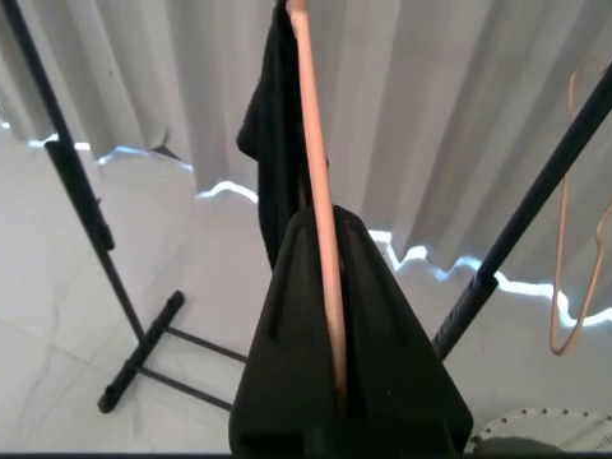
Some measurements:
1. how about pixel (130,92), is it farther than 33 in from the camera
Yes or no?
yes
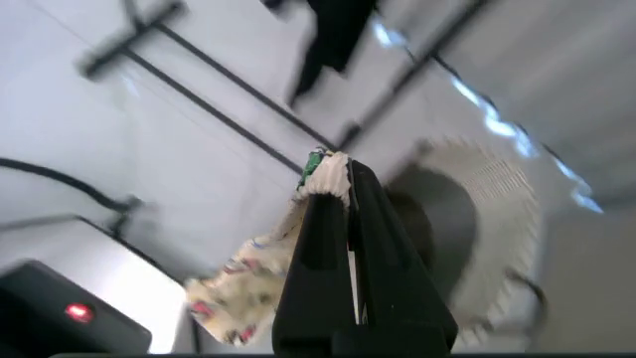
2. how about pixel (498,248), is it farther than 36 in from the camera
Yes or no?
no
